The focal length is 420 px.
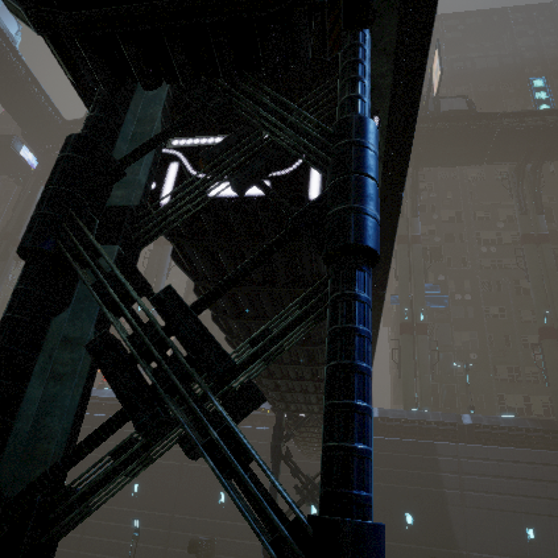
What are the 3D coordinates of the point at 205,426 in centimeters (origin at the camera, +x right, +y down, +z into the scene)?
(-47, 94, 261)

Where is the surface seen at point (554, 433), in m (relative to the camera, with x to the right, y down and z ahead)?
(17.41, 9.86, 26.89)

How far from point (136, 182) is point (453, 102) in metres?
62.3

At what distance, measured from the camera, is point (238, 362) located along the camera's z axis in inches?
150

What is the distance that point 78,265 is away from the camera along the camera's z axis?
3466mm

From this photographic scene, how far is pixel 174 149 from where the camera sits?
248 inches

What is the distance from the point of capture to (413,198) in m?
41.8

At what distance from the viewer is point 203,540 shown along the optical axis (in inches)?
913

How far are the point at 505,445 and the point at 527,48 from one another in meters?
57.5

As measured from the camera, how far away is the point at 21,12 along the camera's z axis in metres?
3.68

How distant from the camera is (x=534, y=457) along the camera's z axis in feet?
84.3

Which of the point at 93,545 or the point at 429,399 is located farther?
the point at 429,399

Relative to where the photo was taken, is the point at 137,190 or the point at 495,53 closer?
the point at 137,190

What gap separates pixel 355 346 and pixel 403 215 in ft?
133

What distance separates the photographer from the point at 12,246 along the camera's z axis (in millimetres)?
46375

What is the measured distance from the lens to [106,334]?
2.97 metres

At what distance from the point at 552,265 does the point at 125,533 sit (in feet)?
127

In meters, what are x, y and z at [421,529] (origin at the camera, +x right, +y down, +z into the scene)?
(8.45, 14.99, 24.67)

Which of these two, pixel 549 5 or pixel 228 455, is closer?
pixel 228 455

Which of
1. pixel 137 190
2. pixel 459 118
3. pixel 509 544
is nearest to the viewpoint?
pixel 137 190

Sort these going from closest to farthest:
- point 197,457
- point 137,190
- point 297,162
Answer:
point 197,457 → point 137,190 → point 297,162

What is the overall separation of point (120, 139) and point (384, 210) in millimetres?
5265

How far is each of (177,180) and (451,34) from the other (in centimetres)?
7313
